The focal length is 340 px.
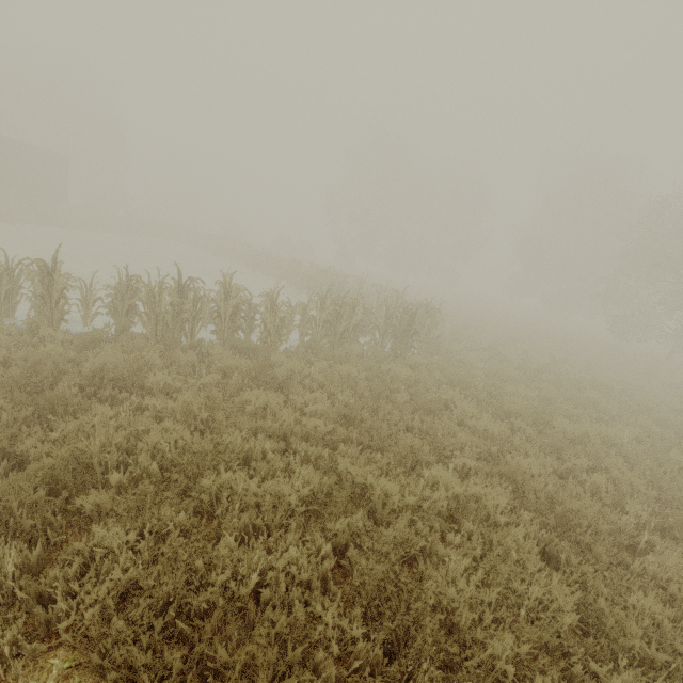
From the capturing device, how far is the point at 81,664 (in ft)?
7.86

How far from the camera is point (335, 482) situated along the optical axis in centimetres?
480

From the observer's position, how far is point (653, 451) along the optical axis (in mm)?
7750

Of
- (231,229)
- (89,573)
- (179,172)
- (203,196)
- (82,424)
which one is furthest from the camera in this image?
(203,196)

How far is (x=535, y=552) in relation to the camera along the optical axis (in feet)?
12.0

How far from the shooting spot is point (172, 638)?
2650 mm

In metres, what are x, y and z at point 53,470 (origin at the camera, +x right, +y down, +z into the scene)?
(-2.92, 1.30, 3.46)

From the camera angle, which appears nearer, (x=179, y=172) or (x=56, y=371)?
(x=56, y=371)

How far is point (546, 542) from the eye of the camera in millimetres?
4180

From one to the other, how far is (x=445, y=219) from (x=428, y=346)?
33.6 meters

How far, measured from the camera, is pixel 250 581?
2.87 m

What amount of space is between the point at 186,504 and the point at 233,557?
929 mm

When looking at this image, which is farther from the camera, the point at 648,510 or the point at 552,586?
the point at 648,510

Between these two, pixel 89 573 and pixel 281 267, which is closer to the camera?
pixel 89 573

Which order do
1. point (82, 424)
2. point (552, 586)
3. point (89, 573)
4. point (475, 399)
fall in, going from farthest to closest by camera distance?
point (475, 399)
point (82, 424)
point (552, 586)
point (89, 573)

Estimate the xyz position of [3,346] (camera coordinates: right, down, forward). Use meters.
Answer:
(-5.28, 0.08, 5.34)

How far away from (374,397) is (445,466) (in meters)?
2.27

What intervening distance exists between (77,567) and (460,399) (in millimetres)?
7274
